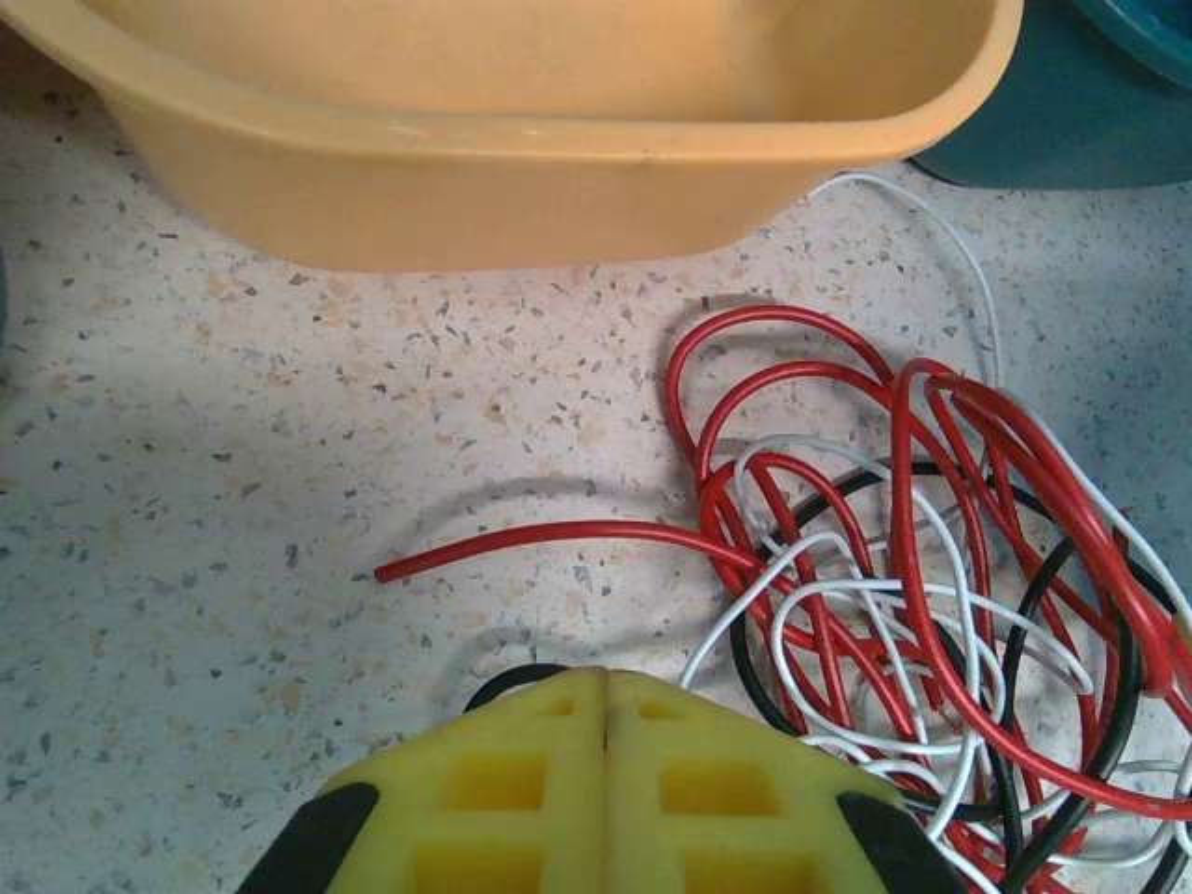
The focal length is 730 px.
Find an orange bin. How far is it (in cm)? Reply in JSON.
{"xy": [349, 135], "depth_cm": 8.2}
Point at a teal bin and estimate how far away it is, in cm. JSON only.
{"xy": [1090, 107], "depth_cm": 15.3}
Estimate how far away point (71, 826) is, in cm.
11.3
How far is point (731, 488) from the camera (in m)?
0.160
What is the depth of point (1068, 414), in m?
0.197
